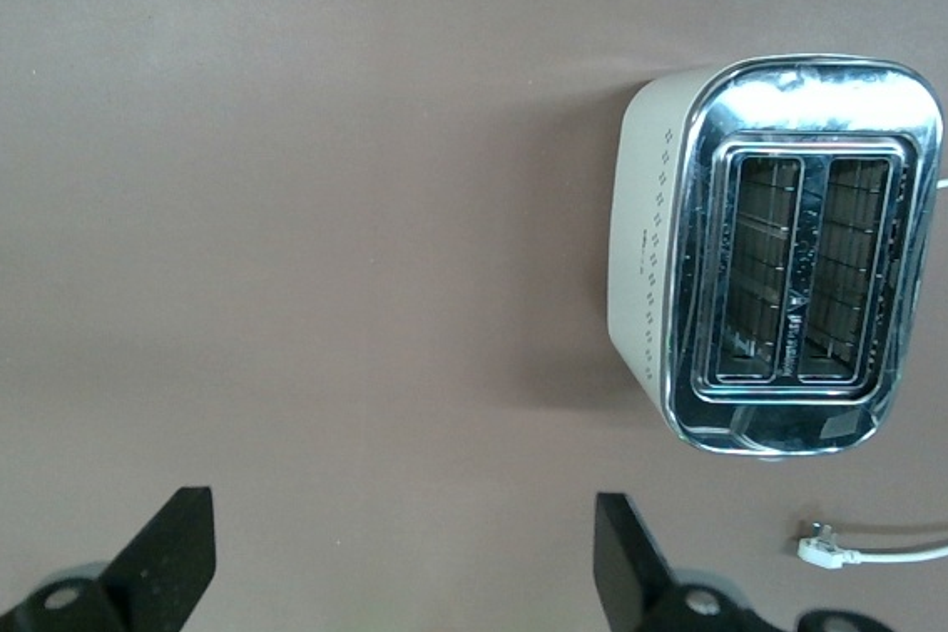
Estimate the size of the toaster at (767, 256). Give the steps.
Actual size ≈ 24.7 cm
Opposite edges: (748, 453), (788, 56)
Size in the image = √((788 - 748)² + (453 - 56)²) = 399 px
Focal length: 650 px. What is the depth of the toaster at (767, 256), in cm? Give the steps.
Distance from the camera = focal length · actual size / size in the image = 650 · 24.7 / 399 = 40.2 cm
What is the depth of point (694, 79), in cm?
40.8
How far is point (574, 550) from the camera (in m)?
0.64
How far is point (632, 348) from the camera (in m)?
0.49
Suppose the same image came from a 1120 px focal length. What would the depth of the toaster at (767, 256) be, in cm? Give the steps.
Distance from the camera = focal length · actual size / size in the image = 1120 · 24.7 / 399 = 69.3 cm
